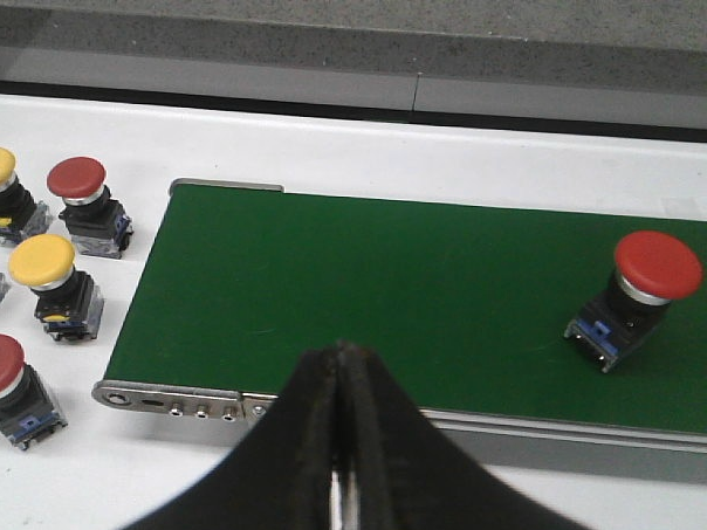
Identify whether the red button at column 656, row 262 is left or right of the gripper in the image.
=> right
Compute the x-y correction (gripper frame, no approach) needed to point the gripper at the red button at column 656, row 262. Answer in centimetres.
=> right 16.2 centimetres, then down 3.1 centimetres
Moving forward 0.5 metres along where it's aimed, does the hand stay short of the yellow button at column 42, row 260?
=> no
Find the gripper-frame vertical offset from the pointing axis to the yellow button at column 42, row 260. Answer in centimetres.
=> down 5.2 centimetres
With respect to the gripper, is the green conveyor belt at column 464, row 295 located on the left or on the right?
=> right
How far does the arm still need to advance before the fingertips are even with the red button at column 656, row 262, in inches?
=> ~6.6 inches
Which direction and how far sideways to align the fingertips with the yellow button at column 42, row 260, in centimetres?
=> left 17.1 centimetres
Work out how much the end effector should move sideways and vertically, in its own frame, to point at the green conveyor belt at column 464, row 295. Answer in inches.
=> right 3.2 inches, then down 2.8 inches
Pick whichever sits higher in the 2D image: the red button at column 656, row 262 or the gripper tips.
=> the red button at column 656, row 262
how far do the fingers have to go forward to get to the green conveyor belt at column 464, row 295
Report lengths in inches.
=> ~8.6 inches
